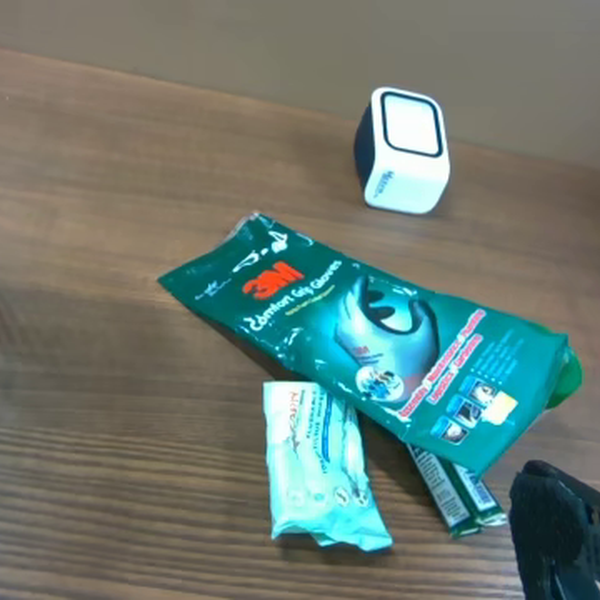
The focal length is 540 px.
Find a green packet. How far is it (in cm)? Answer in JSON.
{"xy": [452, 369], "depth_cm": 36.5}
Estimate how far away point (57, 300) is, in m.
0.430
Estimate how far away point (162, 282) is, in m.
0.465
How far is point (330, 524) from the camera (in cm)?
33.0
